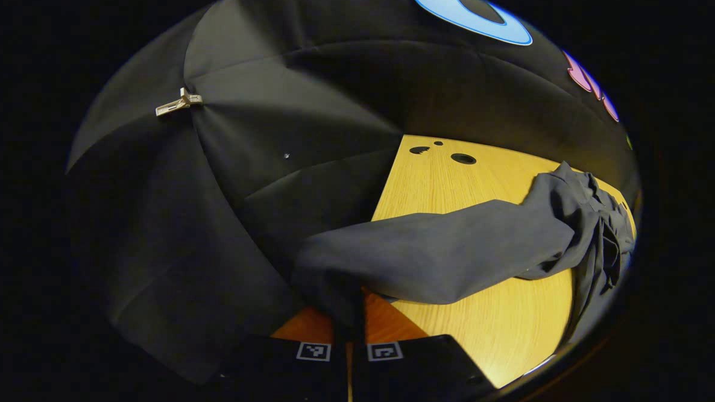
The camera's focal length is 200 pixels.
Are the camera and point (x=431, y=276) separated by more than 2.9 inches? Return a boolean.
Answer:
true
Tell me: point (x=398, y=93) or point (x=415, y=204), which is nearer the camera?
Answer:
point (x=415, y=204)
Point (x=431, y=343) — depth?
Answer:
2.4 inches from the camera.
Is point (x=495, y=252) nearer to the camera than point (x=441, y=191), or the other way round?
Answer:
Going with point (x=495, y=252).
what is distance of point (x=304, y=323) to the camera
Answer:
That's 3.5 inches.
What is the direct line distance between point (x=495, y=252) and point (x=415, y=204)?
Answer:
Estimated: 5.0 inches.
